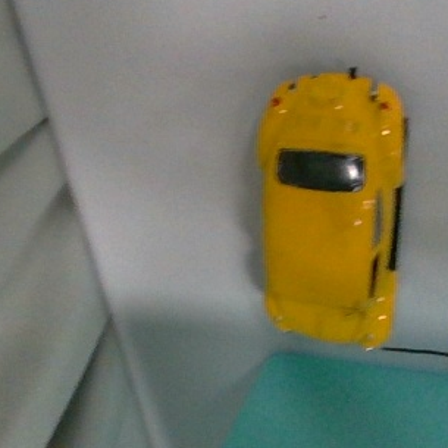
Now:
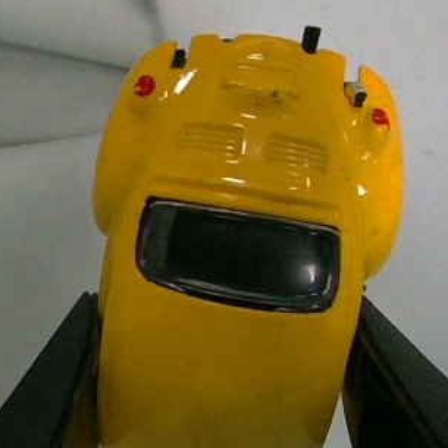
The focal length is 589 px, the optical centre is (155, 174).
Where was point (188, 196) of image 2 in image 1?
moved
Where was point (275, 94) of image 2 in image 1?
moved
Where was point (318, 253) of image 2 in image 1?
moved
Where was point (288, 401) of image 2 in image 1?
moved
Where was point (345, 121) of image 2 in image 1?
moved
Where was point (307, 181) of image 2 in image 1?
moved
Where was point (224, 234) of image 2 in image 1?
moved
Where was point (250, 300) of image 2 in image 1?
moved
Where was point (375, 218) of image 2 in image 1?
moved
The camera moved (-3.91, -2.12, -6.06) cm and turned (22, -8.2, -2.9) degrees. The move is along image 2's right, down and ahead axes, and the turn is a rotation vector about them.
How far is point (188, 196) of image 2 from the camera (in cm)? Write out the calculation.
In image 1: it moved, so can't triangulate
Estimated depth ~ 8.2 cm
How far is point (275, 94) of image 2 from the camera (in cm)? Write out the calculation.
In image 1: it moved, so can't triangulate
Estimated depth ~ 8.7 cm
